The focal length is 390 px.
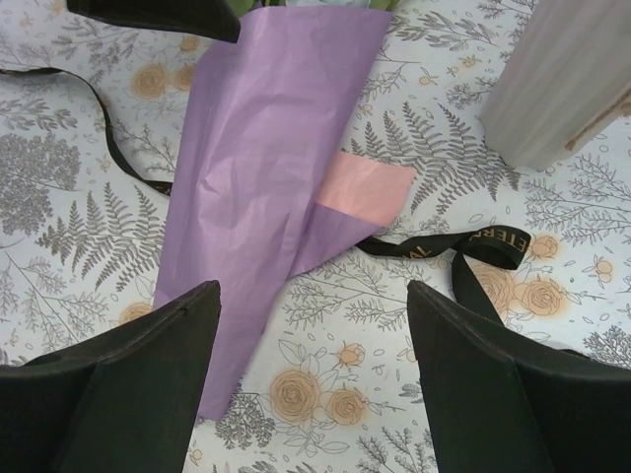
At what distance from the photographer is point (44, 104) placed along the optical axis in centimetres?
39.4

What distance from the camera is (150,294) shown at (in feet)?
1.106

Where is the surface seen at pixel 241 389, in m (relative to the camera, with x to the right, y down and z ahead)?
(-0.060, 0.119, 0.310)

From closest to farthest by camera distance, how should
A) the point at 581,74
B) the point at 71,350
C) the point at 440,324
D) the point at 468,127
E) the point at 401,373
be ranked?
the point at 71,350 → the point at 440,324 → the point at 581,74 → the point at 401,373 → the point at 468,127

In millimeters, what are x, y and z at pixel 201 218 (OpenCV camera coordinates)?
(-80, -16, 271)

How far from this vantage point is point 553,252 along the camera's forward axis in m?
0.298

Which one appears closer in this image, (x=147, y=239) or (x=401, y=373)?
(x=401, y=373)

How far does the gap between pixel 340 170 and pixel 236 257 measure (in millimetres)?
118

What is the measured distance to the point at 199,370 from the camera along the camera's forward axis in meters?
0.125

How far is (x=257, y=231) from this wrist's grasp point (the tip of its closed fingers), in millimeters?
138

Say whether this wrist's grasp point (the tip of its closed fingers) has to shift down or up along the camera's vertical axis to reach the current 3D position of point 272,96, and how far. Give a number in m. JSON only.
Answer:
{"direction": "up", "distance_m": 0.119}

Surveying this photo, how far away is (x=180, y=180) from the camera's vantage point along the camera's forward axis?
11.51 inches

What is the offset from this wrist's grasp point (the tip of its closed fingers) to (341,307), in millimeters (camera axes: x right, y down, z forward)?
(22, 35, 163)

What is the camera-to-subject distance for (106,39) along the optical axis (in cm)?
40.0

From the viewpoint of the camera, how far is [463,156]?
0.323 m

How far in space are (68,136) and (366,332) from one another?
0.345 metres

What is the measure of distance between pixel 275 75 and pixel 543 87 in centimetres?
16.8

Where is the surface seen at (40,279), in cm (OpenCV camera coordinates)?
(-25.5, 3.6, 35.5)

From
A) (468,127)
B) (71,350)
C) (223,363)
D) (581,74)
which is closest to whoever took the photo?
(71,350)

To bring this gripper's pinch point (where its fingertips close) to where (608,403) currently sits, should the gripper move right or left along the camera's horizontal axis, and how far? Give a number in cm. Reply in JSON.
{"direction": "right", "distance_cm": 3.8}

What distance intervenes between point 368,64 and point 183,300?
0.266m

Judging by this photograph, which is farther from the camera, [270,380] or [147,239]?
[147,239]

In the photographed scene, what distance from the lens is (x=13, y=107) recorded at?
0.399 meters

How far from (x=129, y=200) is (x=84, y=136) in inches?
3.51

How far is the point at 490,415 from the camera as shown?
0.079 m

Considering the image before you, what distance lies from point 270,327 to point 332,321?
2.01 inches

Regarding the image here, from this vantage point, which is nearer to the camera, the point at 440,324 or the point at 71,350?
the point at 71,350
